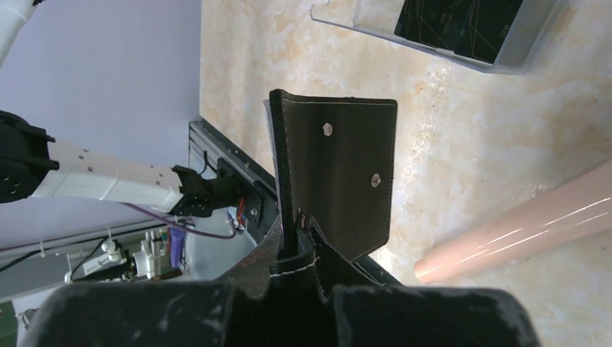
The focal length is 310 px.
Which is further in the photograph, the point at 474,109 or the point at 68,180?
the point at 68,180

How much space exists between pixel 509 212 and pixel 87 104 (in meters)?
0.81

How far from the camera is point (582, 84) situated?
0.685 ft

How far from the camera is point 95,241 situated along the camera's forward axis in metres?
0.82

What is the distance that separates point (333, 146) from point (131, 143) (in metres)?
0.78

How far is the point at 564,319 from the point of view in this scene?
0.775 feet

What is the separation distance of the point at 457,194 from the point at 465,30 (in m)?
0.14

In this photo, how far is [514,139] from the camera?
0.25 m

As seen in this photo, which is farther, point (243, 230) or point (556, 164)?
point (243, 230)

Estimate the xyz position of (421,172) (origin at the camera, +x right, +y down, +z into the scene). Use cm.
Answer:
(11.7, -0.3, 31.6)

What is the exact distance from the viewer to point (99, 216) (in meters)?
0.82

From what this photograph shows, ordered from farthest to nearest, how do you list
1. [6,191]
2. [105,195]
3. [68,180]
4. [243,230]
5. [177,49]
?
[177,49] > [243,230] > [105,195] > [68,180] > [6,191]

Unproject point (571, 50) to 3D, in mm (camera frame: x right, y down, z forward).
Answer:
(181, -85, 211)

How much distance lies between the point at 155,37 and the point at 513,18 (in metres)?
0.73

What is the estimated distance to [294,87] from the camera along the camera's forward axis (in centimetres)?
46.4

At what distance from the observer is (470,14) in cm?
24.7

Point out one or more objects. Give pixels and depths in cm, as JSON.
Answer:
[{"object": "floppy black bifold card holder", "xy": [346, 173], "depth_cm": 17.0}]

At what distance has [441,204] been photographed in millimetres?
303
